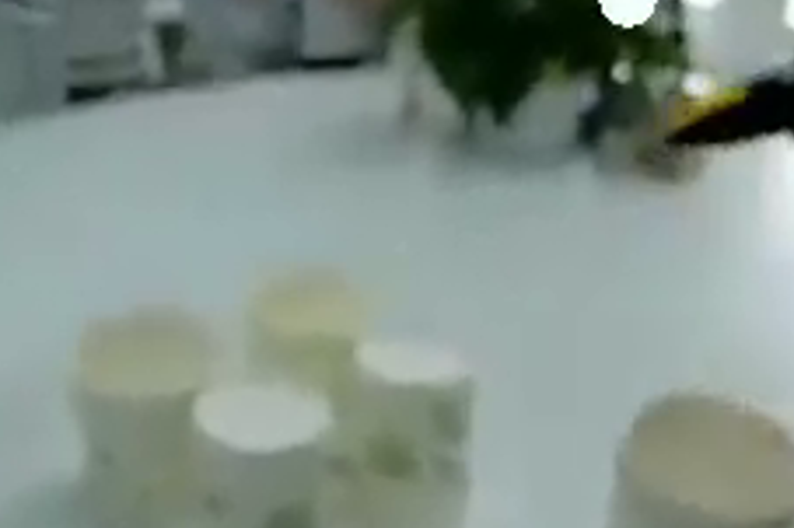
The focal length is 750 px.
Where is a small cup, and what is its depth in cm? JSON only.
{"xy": [306, 316], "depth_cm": 33.7}
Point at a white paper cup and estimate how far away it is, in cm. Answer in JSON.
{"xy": [145, 361], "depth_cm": 29.7}
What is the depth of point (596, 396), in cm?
42.2
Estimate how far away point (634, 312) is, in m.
0.524
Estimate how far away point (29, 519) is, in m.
0.316
